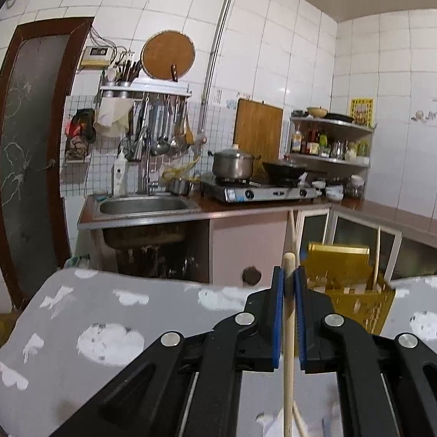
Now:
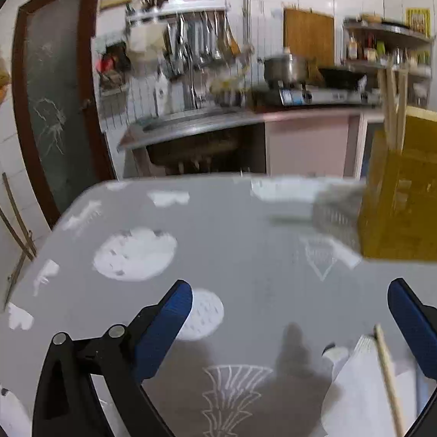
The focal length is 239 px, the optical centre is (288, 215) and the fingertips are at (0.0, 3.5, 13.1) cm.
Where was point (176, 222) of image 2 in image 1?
[141, 320]
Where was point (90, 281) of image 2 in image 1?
[77, 361]
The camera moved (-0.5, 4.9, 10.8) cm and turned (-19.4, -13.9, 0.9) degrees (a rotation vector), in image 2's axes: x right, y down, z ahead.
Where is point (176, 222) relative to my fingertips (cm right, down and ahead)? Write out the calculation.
Same point in image 1: (141, 320)
Lens distortion: too large to triangulate
Estimated depth ≈ 30.4 cm
Right of the camera ≈ -15.4 cm
Down from the camera ≈ 0.9 cm
From the fingertips = (right, down, depth) - fingertips = (-15.4, 0.9, 30.4) - (0.0, 3.5, 13.1) = (-15.4, -2.6, 17.3) cm
Between the fingers? no
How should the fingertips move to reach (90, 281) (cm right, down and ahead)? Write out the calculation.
Same point in image 1: (77, 361)
Lens distortion: too large to triangulate
Estimated depth ≈ 20.1 cm
Right of the camera ≈ -23.4 cm
Down from the camera ≈ 7.8 cm
From the fingertips = (right, down, depth) - fingertips = (-23.4, 7.8, 20.1) - (0.0, 3.5, 13.1) = (-23.4, 4.3, 7.0) cm
Between the fingers? no
